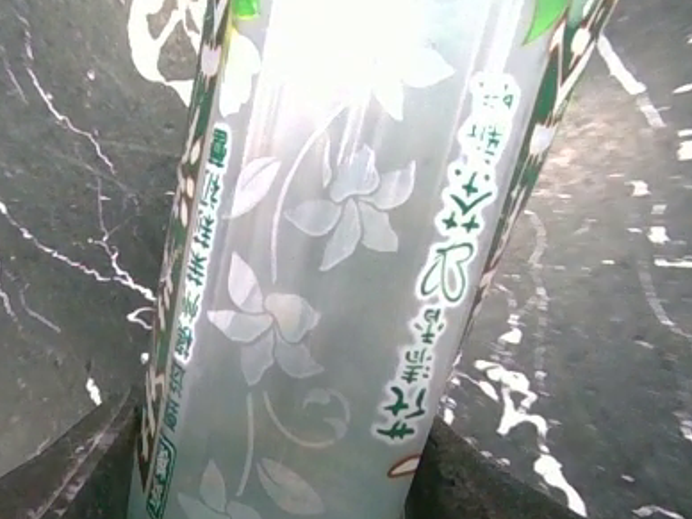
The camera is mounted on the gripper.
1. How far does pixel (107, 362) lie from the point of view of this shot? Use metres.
roughly 0.201 m
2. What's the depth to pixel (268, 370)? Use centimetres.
roughly 9.8 cm
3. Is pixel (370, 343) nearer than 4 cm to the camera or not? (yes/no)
no
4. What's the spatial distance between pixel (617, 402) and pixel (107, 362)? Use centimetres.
roughly 13.9 cm
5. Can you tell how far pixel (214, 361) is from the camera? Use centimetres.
roughly 10.0 cm
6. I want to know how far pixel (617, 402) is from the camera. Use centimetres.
roughly 21.5 cm
